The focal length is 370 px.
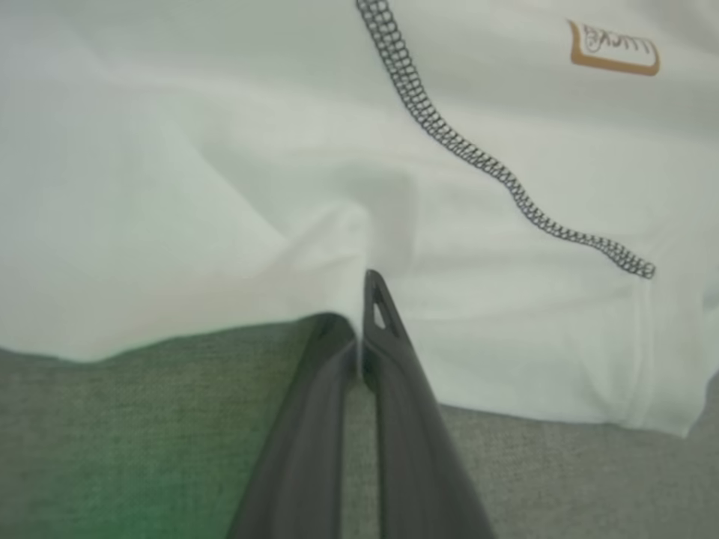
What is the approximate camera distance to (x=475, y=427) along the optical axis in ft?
0.363

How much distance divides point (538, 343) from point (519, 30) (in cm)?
10.5

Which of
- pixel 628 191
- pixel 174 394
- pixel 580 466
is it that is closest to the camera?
pixel 174 394

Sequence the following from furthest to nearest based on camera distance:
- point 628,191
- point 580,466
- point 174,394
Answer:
point 628,191, point 580,466, point 174,394

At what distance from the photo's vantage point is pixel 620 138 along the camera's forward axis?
5.81 inches

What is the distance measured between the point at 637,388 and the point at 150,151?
0.173m

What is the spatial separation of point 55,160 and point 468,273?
12.3 cm

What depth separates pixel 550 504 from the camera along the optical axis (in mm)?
112

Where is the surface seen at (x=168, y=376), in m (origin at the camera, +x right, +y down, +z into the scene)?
(-0.046, 0.026, 0.086)

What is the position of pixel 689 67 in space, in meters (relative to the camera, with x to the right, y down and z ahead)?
(0.133, -0.081, 0.142)

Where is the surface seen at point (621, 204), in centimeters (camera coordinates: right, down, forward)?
(10.4, -2.6, 14.6)

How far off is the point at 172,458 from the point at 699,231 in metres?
0.205

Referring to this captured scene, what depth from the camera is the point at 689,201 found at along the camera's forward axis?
0.153 meters

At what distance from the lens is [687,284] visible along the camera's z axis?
143 mm

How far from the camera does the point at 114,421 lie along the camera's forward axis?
0.083m

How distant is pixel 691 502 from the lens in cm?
12.8

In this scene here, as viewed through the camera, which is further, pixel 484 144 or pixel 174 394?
pixel 484 144

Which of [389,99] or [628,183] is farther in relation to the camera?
[628,183]

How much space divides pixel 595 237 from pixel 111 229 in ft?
0.528

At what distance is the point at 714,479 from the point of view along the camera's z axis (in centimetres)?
13.3

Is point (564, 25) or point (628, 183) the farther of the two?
point (628, 183)

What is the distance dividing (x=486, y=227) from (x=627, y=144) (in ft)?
0.262

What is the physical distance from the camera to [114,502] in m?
0.081
